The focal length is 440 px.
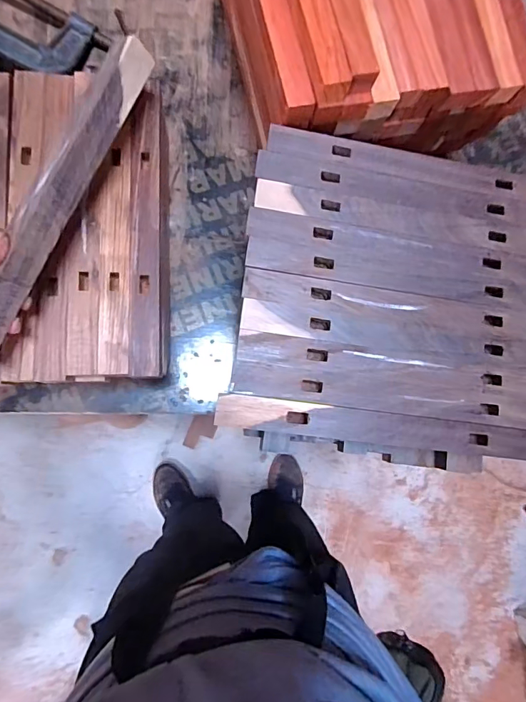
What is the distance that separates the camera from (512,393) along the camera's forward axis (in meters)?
0.428

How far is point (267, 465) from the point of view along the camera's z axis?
4.241 ft

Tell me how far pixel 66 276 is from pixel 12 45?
36.0cm

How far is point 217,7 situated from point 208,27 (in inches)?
1.36

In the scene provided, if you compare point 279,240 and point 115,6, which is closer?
point 279,240

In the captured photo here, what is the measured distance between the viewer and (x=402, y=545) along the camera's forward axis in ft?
4.284

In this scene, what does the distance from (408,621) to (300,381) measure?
46.71 inches

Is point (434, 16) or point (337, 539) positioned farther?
point (337, 539)

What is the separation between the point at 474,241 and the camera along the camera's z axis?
1.463 feet

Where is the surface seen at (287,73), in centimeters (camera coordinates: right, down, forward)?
(2.6, -28.3, 44.8)

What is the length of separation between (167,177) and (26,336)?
0.314 meters

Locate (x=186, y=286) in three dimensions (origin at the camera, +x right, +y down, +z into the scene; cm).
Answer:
(-10.5, -9.0, 62.2)

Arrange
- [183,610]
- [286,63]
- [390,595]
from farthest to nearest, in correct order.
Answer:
[390,595] > [286,63] > [183,610]

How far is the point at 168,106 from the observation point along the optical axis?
643 mm

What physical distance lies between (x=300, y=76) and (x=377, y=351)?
11.43 inches

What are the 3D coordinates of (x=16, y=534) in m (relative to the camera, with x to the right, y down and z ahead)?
(-0.664, 0.495, 1.240)

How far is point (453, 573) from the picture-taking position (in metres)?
1.322

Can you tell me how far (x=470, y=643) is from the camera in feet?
4.205

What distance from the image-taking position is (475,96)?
48.3cm

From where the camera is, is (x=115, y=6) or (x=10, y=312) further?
(x=115, y=6)

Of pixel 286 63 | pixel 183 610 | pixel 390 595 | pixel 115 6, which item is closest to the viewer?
pixel 183 610

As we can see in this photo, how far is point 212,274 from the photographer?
62.6 cm

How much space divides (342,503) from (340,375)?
1.002 metres
